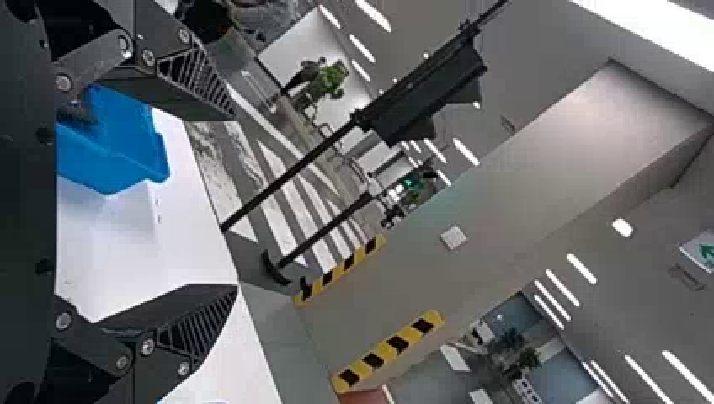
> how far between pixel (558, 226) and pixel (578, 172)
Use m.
0.37 metres
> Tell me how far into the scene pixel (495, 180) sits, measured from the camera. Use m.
2.38 metres
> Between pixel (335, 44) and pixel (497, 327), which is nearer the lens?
pixel (335, 44)
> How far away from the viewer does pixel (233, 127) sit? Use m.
4.35 metres
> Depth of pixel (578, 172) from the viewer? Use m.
2.18 metres
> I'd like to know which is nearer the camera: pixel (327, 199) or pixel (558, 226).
pixel (558, 226)
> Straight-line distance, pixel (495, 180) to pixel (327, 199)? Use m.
4.30 metres
